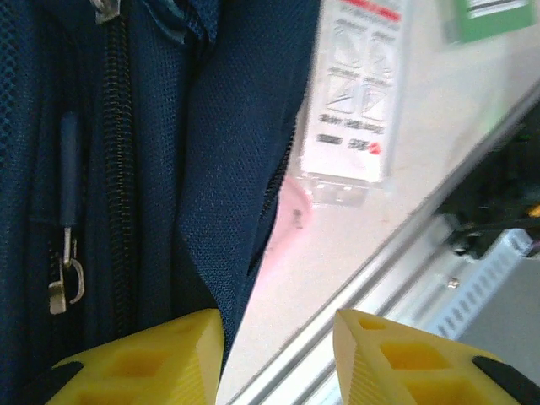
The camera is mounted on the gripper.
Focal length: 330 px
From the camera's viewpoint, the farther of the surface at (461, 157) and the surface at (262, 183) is the surface at (461, 157).
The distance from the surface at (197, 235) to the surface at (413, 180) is 9.5 in.
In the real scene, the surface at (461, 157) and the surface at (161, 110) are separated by 11.5 in, point to point.
